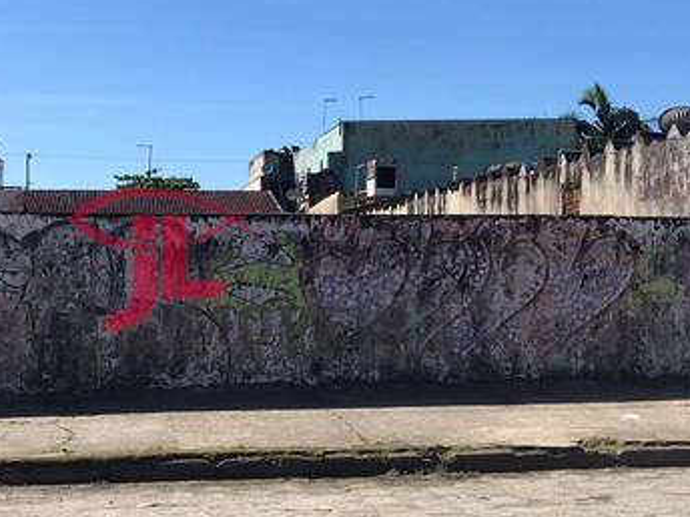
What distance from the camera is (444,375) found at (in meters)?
12.0

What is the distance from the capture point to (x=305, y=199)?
126 feet

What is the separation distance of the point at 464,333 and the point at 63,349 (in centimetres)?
453

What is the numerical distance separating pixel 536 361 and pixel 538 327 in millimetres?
402

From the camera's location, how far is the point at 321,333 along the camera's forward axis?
1168cm

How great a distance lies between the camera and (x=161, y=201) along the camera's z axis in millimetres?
41009

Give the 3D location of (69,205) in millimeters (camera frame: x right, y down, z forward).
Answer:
(-11430, -2210, 42163)

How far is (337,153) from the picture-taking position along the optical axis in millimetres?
49746

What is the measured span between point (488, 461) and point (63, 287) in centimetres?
511

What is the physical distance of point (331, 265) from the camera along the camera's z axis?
11701 mm

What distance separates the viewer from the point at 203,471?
7.91 meters

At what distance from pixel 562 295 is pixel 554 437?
3.53 metres

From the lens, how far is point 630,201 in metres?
16.0

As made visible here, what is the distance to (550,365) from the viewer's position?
12.3 metres

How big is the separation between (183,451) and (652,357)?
262 inches

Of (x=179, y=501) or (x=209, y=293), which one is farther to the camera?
(x=209, y=293)

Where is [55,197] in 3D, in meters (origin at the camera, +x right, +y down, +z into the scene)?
(-12.65, -2.68, 44.35)

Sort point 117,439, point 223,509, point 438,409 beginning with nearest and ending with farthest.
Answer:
point 223,509 → point 117,439 → point 438,409

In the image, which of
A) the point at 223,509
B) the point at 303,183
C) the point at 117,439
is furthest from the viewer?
the point at 303,183

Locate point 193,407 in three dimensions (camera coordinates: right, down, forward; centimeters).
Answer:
(-153, 151, 1033)

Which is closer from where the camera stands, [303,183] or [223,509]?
[223,509]

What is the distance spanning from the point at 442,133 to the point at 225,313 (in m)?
40.7

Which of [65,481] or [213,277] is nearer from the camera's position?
[65,481]
